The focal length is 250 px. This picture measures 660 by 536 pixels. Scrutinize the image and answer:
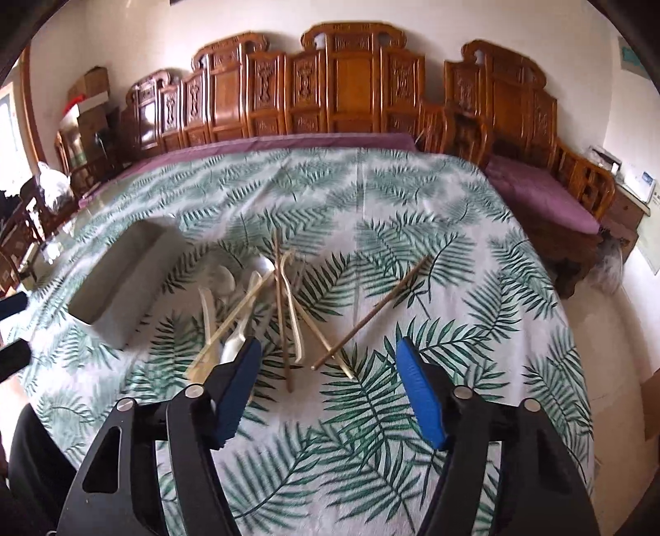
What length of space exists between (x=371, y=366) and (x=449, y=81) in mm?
1340

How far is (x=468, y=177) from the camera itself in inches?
19.64

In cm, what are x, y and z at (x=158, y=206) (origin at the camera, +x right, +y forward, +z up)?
(-39.4, 47.7, 16.7)

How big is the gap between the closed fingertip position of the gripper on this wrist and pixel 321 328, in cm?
12.2

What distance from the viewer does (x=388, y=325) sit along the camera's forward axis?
0.248m

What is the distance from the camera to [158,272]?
28.9 cm

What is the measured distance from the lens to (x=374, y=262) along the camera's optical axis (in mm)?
310

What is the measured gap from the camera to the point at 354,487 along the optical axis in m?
0.144

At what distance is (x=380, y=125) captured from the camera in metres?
1.064

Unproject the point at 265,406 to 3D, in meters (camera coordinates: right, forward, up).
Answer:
(-0.054, 0.194, -0.110)

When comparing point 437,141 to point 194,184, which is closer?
point 194,184

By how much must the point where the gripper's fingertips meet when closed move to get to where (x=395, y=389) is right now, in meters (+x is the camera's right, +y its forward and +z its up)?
(0.057, 0.072, -0.060)

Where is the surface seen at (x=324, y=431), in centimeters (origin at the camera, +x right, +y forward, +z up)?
(-0.3, 17.9, -12.3)

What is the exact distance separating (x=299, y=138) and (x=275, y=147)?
0.487ft

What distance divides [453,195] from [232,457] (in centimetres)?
52.2

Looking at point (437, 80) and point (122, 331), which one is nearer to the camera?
point (122, 331)

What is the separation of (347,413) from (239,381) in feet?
0.442

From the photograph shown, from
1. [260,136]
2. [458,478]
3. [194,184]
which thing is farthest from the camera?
[260,136]

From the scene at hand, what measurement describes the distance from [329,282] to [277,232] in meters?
0.125

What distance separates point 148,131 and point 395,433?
2062 millimetres

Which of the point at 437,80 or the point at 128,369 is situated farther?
the point at 437,80

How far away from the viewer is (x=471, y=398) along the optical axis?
2.65 inches

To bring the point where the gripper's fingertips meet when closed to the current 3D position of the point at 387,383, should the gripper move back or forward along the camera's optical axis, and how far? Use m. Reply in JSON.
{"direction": "forward", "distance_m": 0.076}

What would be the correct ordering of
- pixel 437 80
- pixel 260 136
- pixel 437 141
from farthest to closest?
pixel 260 136
pixel 437 80
pixel 437 141

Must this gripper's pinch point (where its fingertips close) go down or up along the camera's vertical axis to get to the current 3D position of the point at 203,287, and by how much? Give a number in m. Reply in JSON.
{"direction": "up", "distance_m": 0.025}

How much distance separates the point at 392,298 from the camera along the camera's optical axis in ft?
0.887

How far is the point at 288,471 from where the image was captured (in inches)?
6.09
